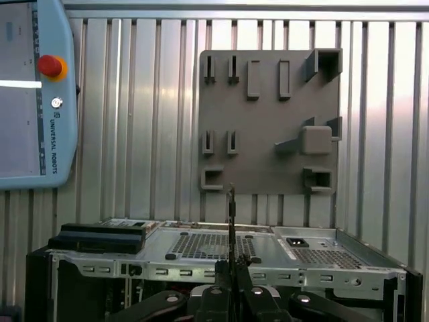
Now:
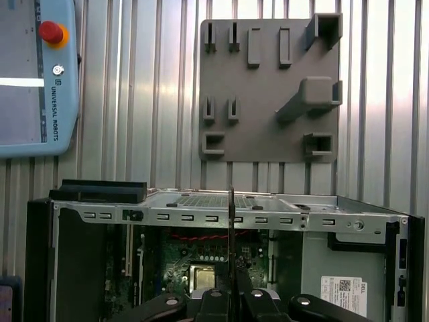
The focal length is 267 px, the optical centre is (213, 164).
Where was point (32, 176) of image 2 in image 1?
[31, 206]
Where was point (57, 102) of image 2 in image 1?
[56, 135]
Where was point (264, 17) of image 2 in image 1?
[264, 47]
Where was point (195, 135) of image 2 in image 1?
[194, 165]
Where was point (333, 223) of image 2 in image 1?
[331, 278]
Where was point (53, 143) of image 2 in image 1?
[53, 176]
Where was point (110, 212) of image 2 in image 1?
[109, 266]
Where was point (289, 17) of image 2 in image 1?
[289, 48]
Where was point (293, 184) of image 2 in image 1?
[292, 215]
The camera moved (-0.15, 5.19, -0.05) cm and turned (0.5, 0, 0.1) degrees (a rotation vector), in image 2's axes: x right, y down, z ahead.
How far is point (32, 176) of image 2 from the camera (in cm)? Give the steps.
Same point in image 1: (31, 206)
Lens distortion: small
Corrected for the turn = (31, 206) rotated by (-0.5, 0, -0.1) degrees = (31, 209)
Parallax in y = 209 - 176 = 33 px
Pixels from centre = 209 - 164 = 45 px
Depth = (focal length × move down - pixels from centre × move ahead) / parallax = (267 × 5.19 - 45 × (-0.05)) / 33 = (1385.73 - (-2.25)) / 33 = 1387.98 / 33 = 42.1 cm
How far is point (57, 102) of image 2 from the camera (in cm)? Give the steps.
Same point in image 1: (56, 135)
Lens distortion: small
Corrected for the turn = (56, 135) rotated by (-0.5, 0, -0.1) degrees = (56, 138)
Parallax in y = 138 - 102 = 36 px
Pixels from centre = 138 - 164 = -26 px
Depth = (focal length × move down - pixels from centre × move ahead) / parallax = (267 × 5.19 - (-26) × (-0.05)) / 36 = (1385.73 - 1.3) / 36 = 1384.43 / 36 = 38.5 cm
